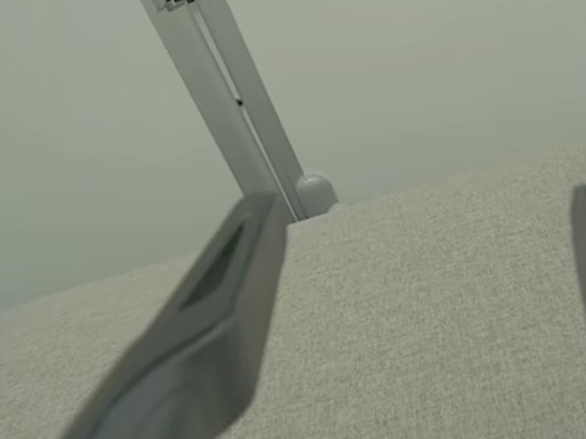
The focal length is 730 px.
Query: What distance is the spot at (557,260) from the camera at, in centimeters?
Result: roughly 35.2 cm
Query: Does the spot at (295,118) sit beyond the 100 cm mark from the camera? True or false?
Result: false
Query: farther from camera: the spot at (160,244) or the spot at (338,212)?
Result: the spot at (160,244)
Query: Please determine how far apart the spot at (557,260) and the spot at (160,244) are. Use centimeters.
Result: roughly 58.3 cm
